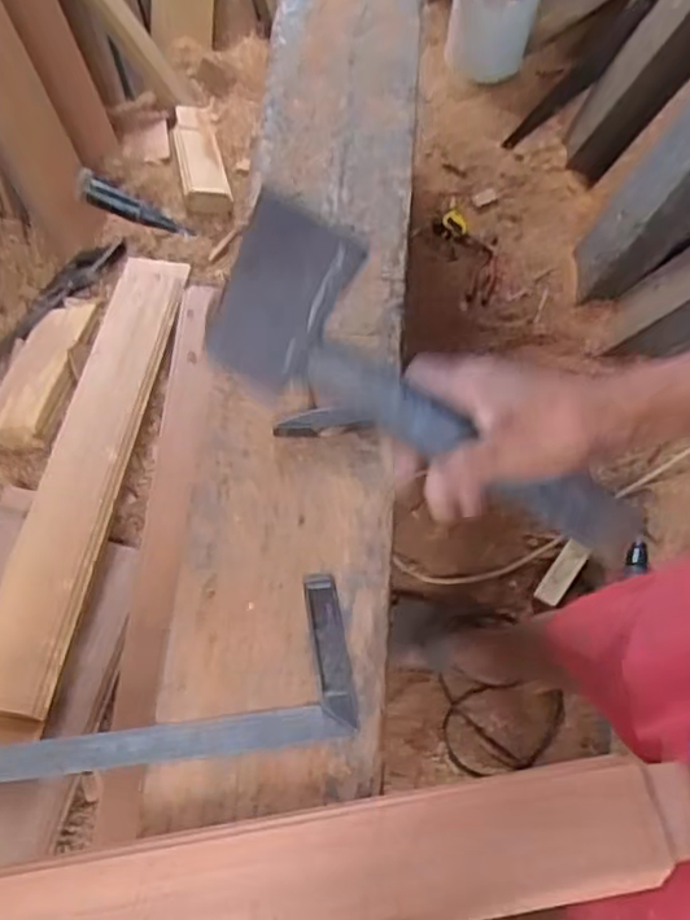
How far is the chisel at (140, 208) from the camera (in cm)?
116.7
